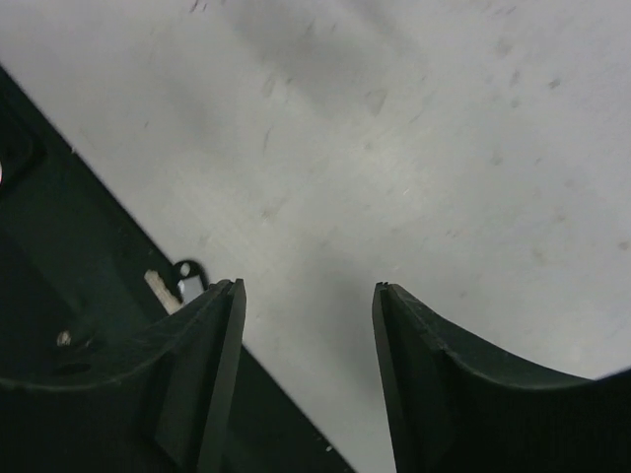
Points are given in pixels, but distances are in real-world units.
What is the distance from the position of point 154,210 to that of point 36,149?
7.6cm

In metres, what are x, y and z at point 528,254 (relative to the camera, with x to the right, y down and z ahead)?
(0.116, 0.010, 0.231)

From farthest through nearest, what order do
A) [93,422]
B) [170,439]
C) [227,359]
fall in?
1. [227,359]
2. [170,439]
3. [93,422]

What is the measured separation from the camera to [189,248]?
244 millimetres

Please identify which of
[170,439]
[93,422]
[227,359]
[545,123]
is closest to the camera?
[93,422]

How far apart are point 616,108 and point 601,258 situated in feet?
0.262

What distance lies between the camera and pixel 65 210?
24.8 centimetres

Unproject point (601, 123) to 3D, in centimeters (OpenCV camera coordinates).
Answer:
(15.2, -6.0, 22.5)

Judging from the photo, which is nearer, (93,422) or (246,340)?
(93,422)

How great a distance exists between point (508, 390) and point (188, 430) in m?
0.064

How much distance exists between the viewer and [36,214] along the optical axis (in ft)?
0.815

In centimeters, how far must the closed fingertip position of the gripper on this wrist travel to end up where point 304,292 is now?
9.2

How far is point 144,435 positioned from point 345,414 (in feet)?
0.646

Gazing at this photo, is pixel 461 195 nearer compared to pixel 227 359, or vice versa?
pixel 227 359

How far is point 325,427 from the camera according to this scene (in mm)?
243

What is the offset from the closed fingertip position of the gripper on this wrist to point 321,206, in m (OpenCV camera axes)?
(0.006, -0.035, 0.088)

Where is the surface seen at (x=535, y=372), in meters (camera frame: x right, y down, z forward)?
(0.035, 0.022, 0.068)

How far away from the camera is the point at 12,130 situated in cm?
24.2

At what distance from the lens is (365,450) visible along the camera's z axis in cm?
24.3

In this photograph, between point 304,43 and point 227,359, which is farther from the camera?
point 304,43

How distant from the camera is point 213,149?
0.241 metres

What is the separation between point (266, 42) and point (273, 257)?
0.119 m

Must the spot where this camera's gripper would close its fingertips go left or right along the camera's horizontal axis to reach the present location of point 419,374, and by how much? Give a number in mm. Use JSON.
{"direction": "right", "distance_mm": 25}

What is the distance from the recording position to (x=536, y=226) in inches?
9.05

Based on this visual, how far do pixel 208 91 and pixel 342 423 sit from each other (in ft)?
0.664

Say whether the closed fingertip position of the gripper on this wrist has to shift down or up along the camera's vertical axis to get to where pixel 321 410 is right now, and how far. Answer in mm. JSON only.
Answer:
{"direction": "down", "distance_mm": 81}

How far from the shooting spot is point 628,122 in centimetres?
22.4
